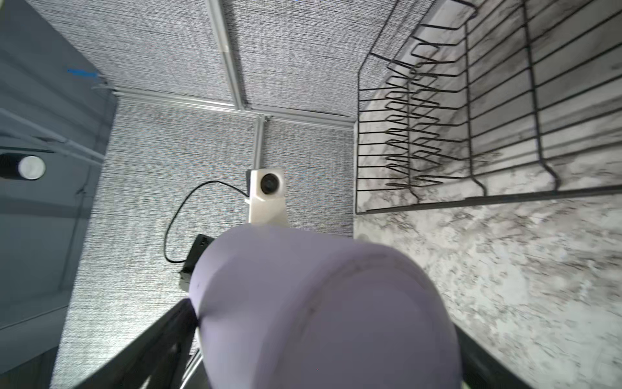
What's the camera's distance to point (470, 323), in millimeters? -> 317 mm
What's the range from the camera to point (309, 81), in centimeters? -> 74.1 cm
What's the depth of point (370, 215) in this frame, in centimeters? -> 69.2 cm
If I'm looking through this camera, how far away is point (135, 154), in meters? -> 0.819 m
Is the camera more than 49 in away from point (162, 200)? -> no
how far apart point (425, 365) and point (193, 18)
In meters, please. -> 0.722 m
